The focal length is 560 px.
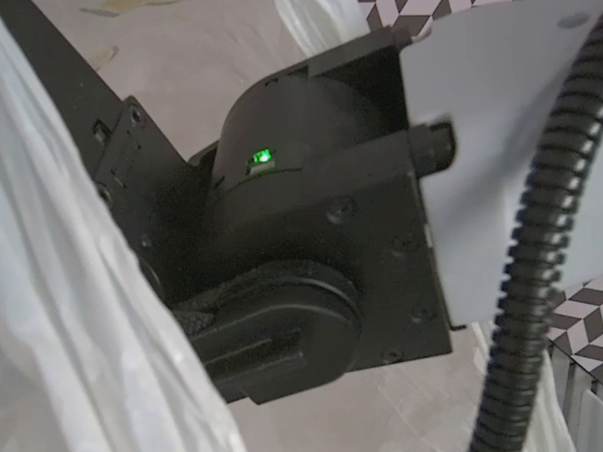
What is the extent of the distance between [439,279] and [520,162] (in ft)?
0.09

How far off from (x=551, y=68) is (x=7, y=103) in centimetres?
9.8

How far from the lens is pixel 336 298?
125 mm

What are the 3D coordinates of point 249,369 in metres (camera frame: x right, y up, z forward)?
(-0.012, -0.033, 0.129)

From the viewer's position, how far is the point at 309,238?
0.408ft

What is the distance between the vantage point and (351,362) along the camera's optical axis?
0.440ft

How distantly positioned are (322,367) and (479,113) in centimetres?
5.9

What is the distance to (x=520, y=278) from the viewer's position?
101mm

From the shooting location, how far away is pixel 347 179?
12.1cm

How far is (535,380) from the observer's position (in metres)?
0.10

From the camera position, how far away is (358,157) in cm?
12.5

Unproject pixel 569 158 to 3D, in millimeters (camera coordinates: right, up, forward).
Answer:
(43, 9, 102)

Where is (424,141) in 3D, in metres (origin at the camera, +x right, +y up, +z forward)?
(0.024, 0.014, 0.121)

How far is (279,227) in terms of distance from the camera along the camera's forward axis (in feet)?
0.41

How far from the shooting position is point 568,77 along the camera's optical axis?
4.20 inches

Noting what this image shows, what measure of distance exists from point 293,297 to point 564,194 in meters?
0.05
